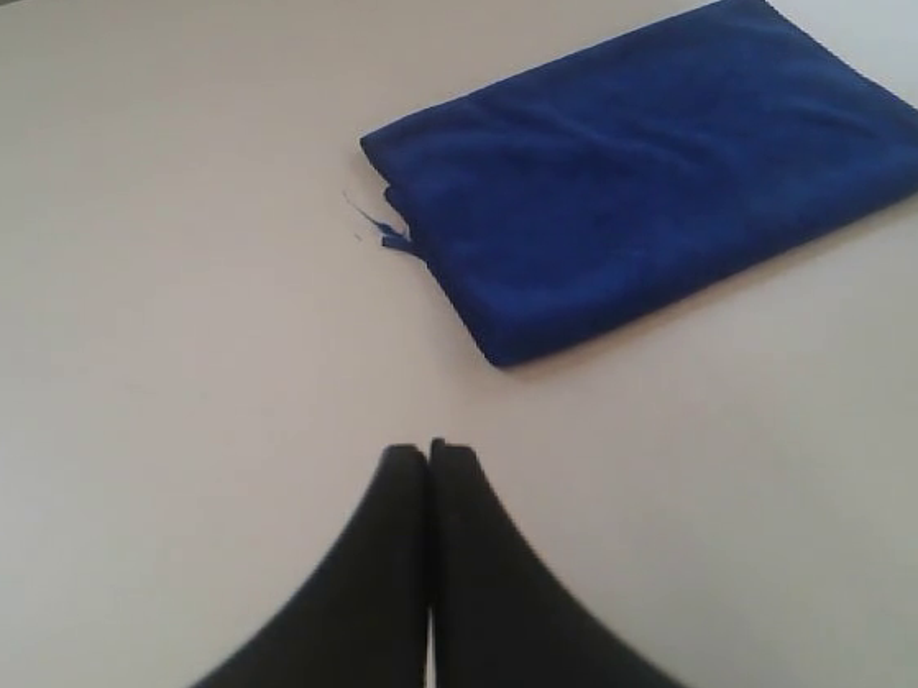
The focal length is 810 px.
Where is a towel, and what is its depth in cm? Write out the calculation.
Pixel: (577, 194)
Edges: (419, 257), (876, 85)
Apparent size = sqrt((876 - 419)^2 + (257 - 85)^2) = 488 px
Physical size ≈ 29.5 cm
Depth = focal length * physical size / apparent size = 810 * 29.5 / 488 = 49.0 cm
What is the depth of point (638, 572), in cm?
33.0
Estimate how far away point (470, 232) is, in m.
0.44
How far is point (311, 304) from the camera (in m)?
0.43
